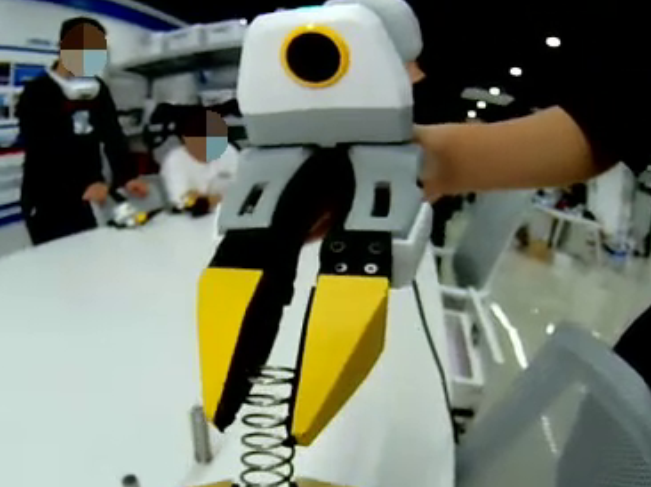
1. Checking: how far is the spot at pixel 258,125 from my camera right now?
16 centimeters or so.
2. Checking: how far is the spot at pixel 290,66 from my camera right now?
14 centimeters or so.
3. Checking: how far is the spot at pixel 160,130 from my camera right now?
245 centimeters or so.
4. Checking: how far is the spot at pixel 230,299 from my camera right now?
11 centimeters or so.
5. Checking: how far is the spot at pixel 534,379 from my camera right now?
28 centimeters or so.
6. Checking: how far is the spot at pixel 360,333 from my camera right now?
9 centimeters or so.
